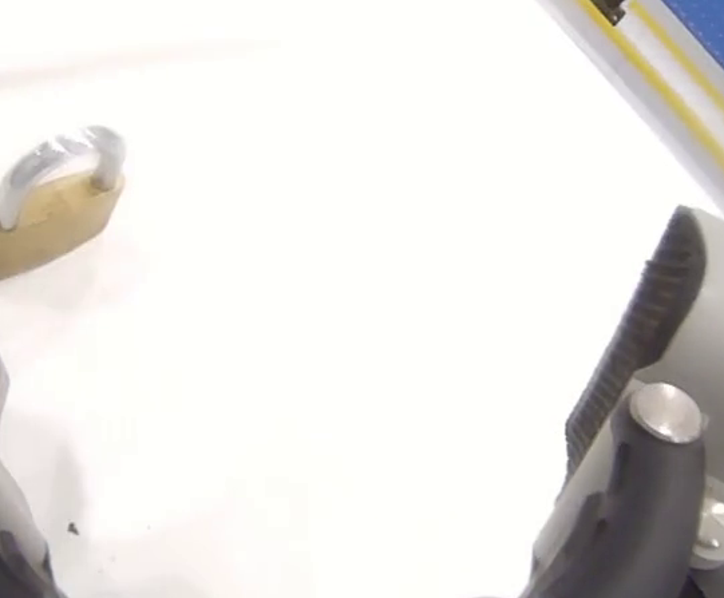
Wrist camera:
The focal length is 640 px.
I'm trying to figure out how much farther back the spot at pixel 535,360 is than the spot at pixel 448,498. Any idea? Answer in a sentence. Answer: That's about 2.2 in.
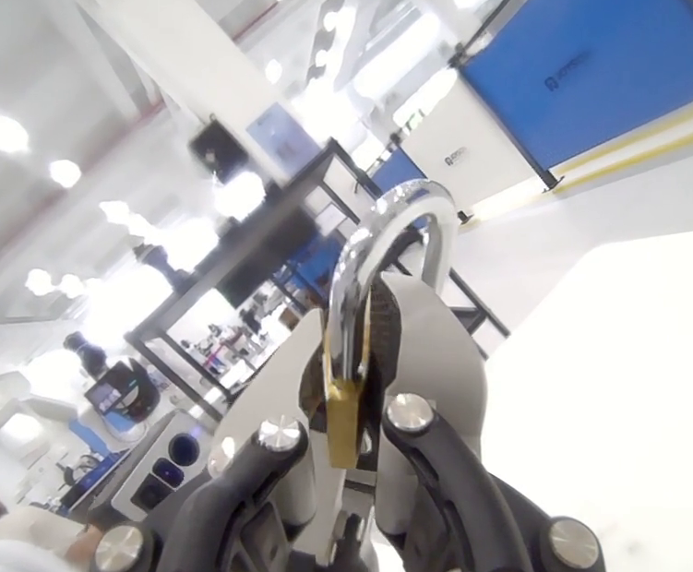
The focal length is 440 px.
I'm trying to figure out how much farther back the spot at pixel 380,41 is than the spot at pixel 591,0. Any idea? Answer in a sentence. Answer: That's about 114.9 in.
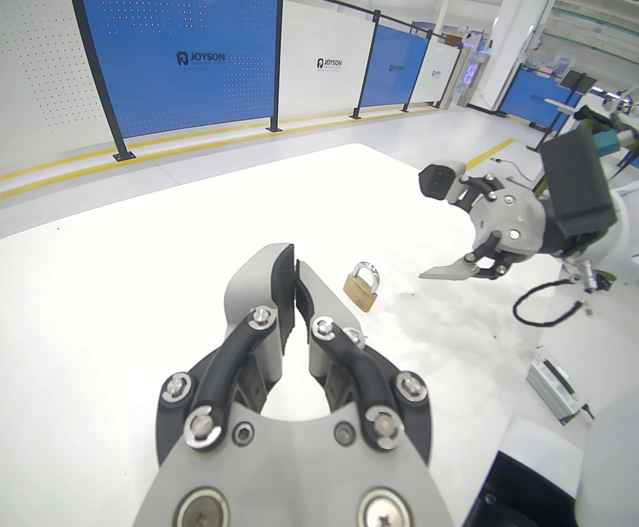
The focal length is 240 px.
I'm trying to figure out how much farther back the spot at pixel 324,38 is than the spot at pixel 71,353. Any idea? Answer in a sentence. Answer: That's about 82.1 in.
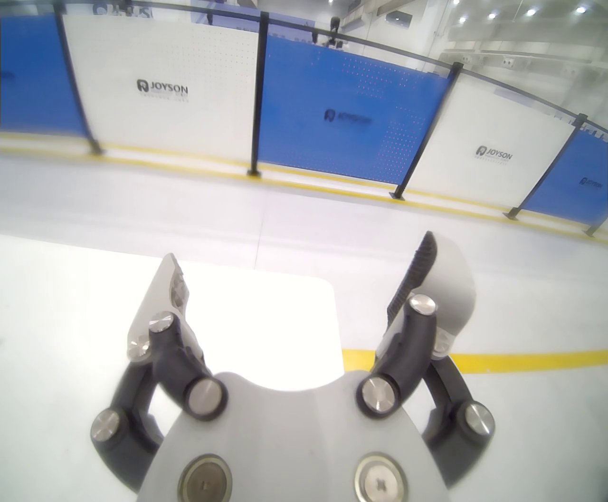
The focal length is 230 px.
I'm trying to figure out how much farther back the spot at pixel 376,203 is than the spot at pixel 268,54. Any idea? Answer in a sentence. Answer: That's about 19.0 in.
